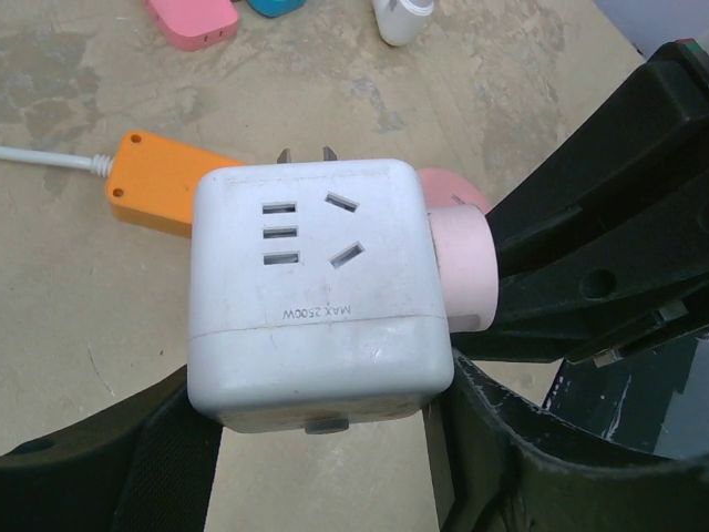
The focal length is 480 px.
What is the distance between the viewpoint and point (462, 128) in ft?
1.408

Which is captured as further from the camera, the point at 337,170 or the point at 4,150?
the point at 4,150

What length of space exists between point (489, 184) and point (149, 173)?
11.08 inches

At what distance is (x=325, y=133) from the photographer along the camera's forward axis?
372 mm

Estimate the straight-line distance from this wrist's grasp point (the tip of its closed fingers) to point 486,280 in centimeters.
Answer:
5.1

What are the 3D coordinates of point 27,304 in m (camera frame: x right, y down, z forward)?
(-0.185, 0.022, 0.268)

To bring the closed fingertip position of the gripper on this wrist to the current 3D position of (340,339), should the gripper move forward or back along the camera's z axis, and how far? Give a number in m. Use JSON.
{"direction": "back", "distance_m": 0.049}

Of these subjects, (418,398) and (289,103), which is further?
(289,103)

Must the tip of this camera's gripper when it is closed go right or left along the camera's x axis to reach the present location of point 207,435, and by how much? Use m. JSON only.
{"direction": "left", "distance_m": 0.030}

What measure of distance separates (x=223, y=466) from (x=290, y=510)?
0.167ft

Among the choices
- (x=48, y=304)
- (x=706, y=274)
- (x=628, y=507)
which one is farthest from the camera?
(x=48, y=304)

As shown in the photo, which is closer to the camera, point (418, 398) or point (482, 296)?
point (418, 398)

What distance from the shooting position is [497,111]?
0.453m

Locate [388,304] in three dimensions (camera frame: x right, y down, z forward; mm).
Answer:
(7, 8, 103)

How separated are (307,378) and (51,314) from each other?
239mm

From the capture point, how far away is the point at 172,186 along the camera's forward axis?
28.5cm

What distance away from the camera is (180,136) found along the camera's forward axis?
327 millimetres

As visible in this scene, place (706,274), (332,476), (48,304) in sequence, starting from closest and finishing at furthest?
(706,274) < (48,304) < (332,476)

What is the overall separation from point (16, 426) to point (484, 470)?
0.263 meters

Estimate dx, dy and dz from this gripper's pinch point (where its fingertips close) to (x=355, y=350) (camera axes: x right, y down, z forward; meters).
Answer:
(0.006, -0.008, -0.050)

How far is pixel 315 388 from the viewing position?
0.318 feet

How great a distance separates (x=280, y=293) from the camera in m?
0.102

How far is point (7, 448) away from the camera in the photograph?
0.248 meters

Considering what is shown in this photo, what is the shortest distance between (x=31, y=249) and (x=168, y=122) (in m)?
0.119

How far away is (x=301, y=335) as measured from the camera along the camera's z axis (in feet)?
0.325

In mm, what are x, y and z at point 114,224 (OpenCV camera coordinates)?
(-149, -26, 297)

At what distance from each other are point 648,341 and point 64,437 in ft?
0.568
